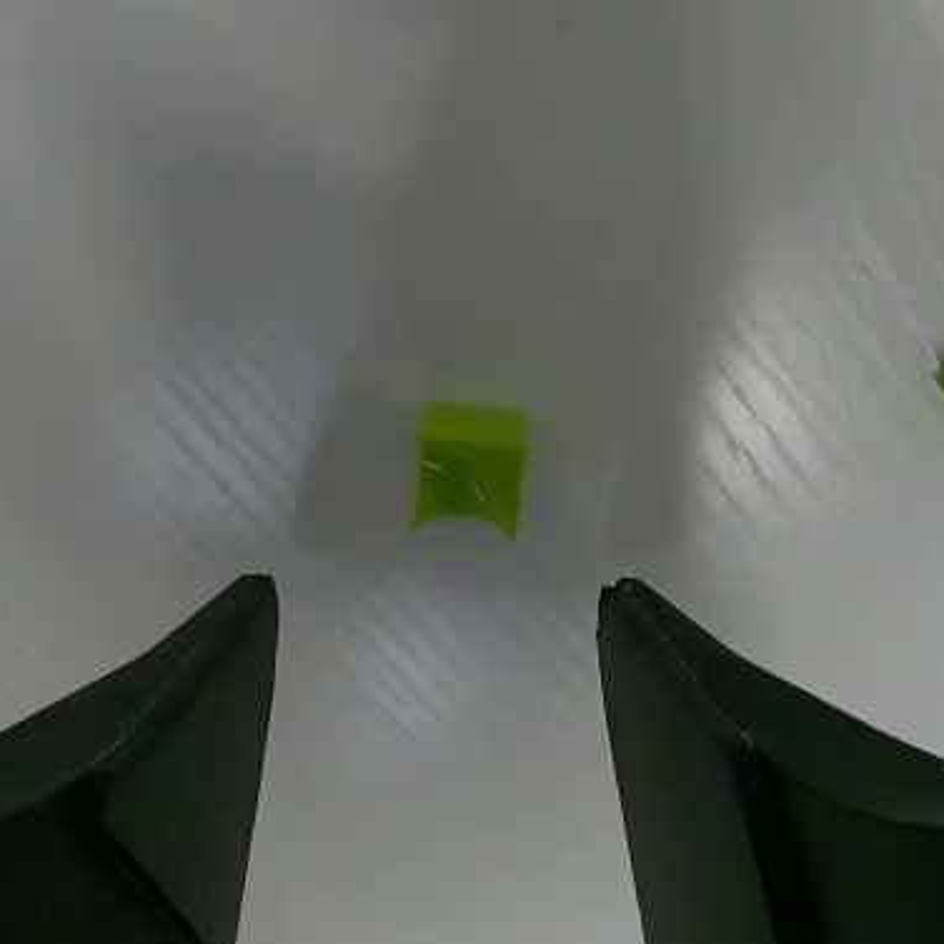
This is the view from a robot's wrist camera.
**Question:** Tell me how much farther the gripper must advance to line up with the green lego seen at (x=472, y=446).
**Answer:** 14 millimetres.

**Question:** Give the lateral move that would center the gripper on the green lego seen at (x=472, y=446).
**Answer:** Right: 6 millimetres.

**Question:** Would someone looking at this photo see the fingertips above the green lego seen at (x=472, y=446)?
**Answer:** No.

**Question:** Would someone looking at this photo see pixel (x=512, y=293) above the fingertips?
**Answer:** Yes.

